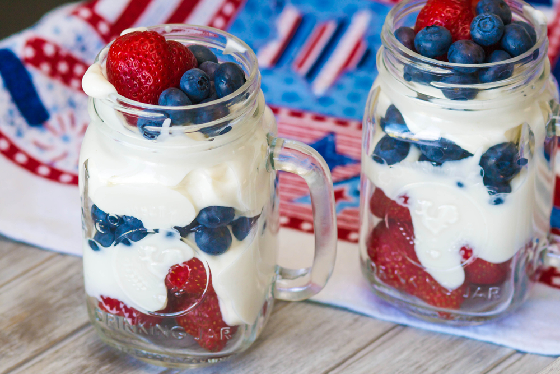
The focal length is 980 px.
viewer distance to the jar handle near column 321, row 218: 42.7 cm
the spot at pixel column 323, row 128 farther than the spot at pixel column 107, row 115 by: 19.1 cm
estimated depth of the jar rim near column 227, row 101: 37.9 cm
camera range to the jar topped with blueberry near column 189, row 198: 38.5 cm
